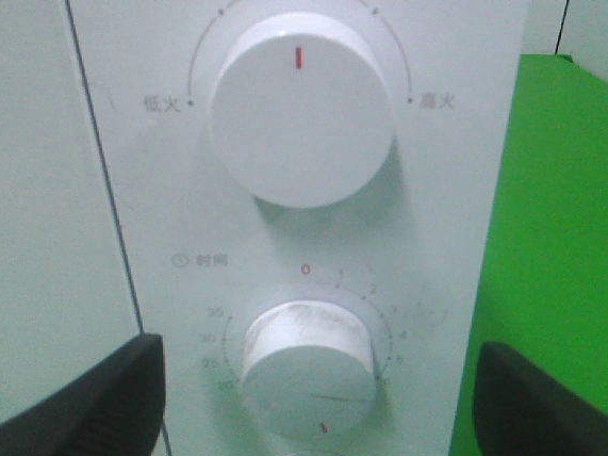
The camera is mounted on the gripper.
- How far is the round button at pixel (301, 123) from where the fingertips are? Give it in inches.
- 2.2 inches
